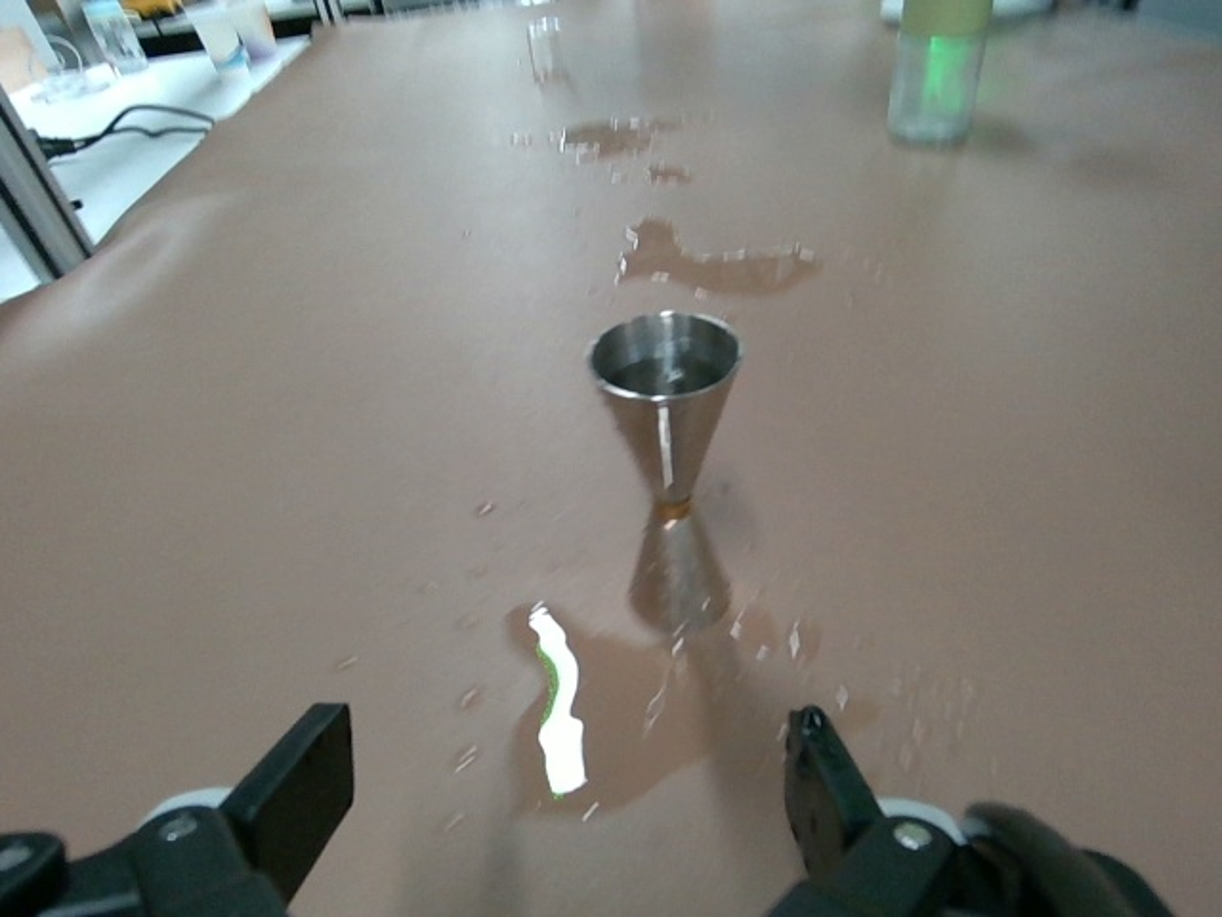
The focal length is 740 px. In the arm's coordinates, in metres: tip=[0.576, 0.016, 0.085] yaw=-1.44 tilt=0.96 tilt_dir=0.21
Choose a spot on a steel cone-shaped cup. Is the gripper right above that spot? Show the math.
Steel cone-shaped cup: at (663, 367)
Going straight down, the gripper lands at: (622, 899)
Offset right in the picture ~ 0.030 m
Offset up in the picture ~ 0.129 m
Picture right, in the arm's axes = (cos(yaw), sin(yaw)) = (cos(-1.44), sin(-1.44)) = (0.130, -0.991)
Picture up, in the arm's axes = (-sin(yaw), cos(yaw)) = (0.991, 0.130)
Move = offset right * picture right + offset up * picture up = 0.030 * (0.130, -0.991) + 0.129 * (0.991, 0.130) = (0.132, -0.013) m
New position = tip + move = (0.576, 0.016) + (0.132, -0.013) = (0.708, 0.003) m
Distance to move = sqrt(0.132**2 + (-0.013)**2) = 0.133 m
Lined up (within 0.02 m)? 0.133 >= 0.02, so no
